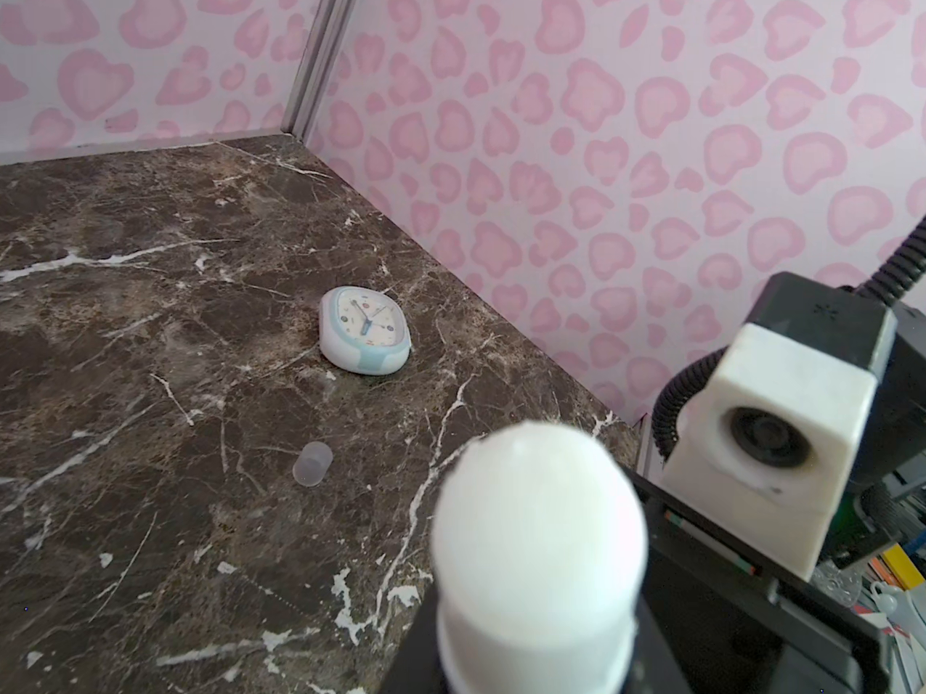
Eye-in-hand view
- The small clock: how wide in cm? Return JSON.
- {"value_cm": 9.1}
